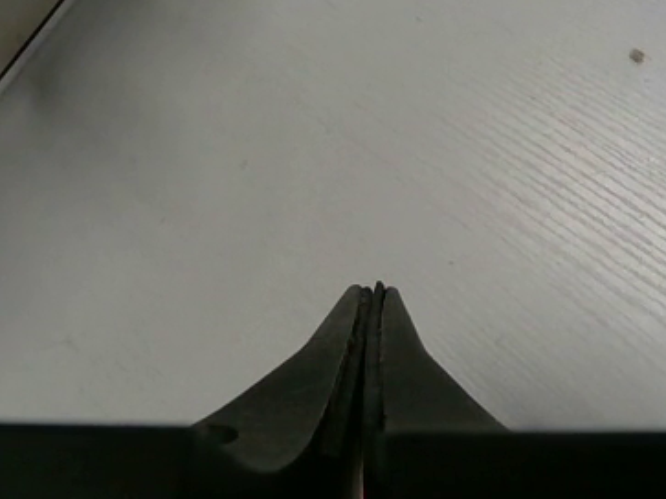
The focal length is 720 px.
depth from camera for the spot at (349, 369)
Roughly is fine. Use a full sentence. The spot at (349, 369) appears at a camera distance of 4 inches.
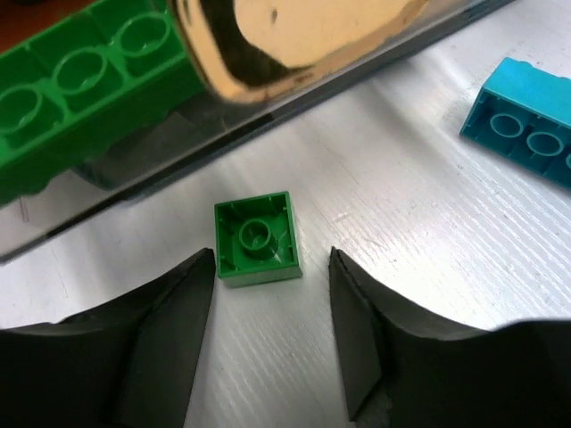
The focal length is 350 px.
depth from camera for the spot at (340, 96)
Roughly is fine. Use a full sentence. The spot at (340, 96) appears at a camera distance of 7 inches.
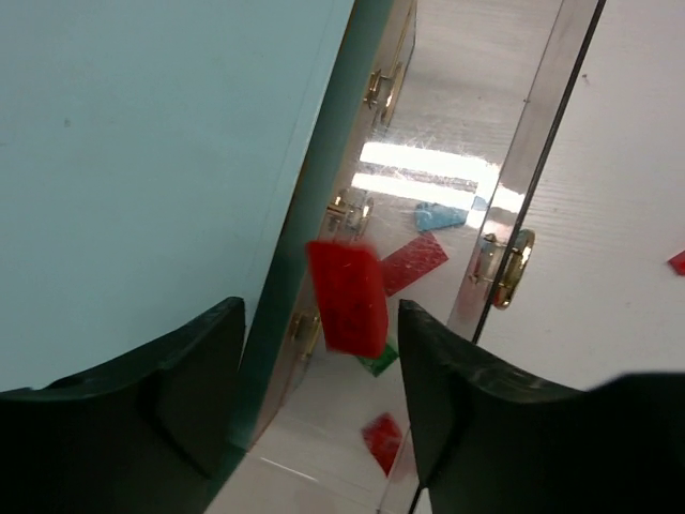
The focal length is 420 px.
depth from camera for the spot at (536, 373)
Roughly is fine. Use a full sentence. The spot at (536, 373) appears at a camera distance of 15 inches.
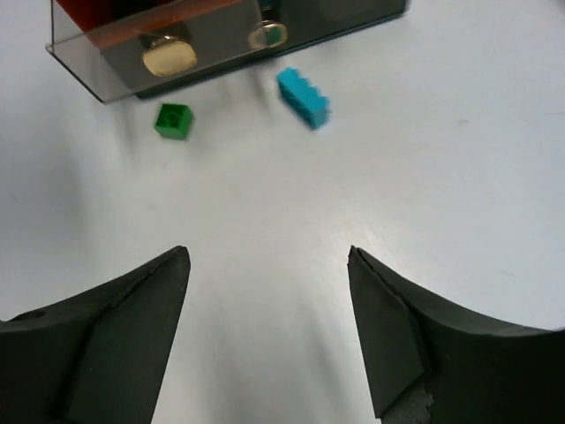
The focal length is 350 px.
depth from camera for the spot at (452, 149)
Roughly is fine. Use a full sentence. The spot at (452, 149) appears at a camera distance of 13 inches.
